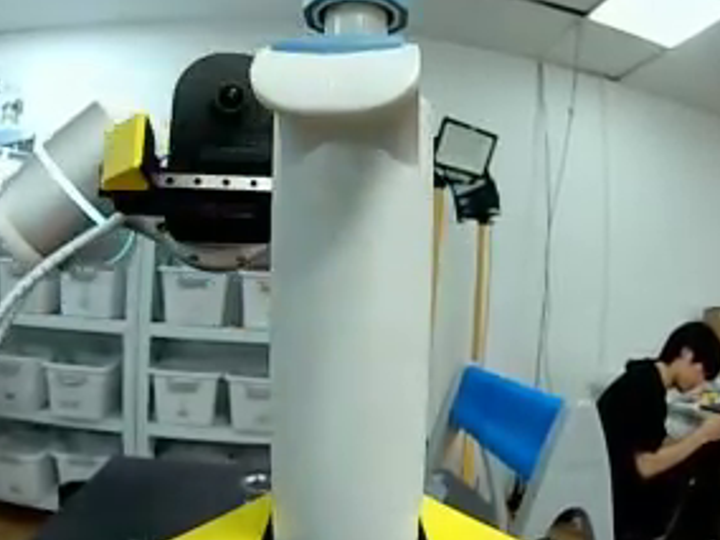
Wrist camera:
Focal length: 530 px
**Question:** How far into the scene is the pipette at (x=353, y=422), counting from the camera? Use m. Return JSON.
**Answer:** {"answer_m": 0.08}

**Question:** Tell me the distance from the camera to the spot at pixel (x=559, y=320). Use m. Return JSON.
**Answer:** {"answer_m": 2.87}

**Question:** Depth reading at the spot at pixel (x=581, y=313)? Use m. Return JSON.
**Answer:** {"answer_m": 2.90}

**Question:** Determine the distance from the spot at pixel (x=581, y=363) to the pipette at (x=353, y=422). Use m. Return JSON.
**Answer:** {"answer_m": 3.12}

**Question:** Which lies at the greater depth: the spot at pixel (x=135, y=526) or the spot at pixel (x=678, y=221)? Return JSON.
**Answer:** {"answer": "spot at pixel (x=678, y=221)"}

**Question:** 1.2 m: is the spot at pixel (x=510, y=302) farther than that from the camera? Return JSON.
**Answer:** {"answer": true}

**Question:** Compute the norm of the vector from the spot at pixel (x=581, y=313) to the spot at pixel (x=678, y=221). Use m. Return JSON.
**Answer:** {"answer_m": 1.01}

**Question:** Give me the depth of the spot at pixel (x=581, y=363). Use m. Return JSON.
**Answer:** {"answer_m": 2.88}

